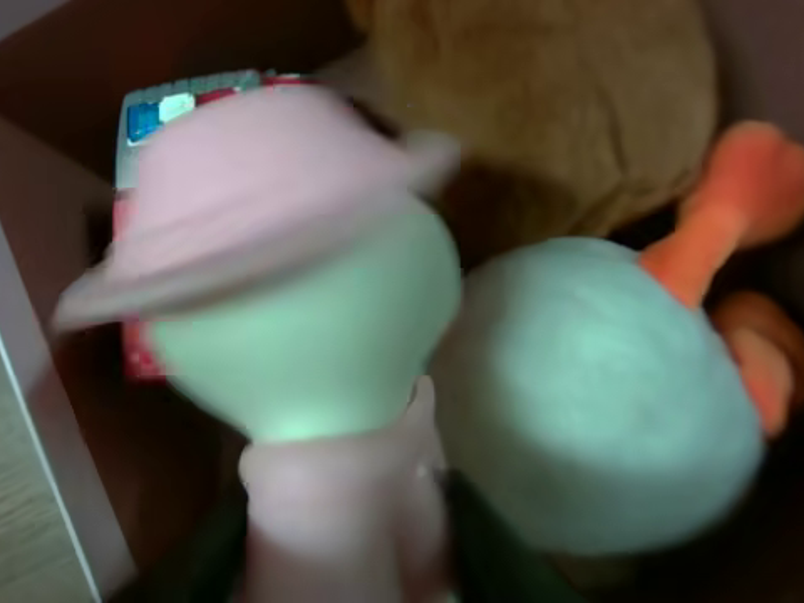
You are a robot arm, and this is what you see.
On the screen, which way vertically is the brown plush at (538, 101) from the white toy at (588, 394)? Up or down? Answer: up
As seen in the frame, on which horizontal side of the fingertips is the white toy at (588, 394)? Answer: right
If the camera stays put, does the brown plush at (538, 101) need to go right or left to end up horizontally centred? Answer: left
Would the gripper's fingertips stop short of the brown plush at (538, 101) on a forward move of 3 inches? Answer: no
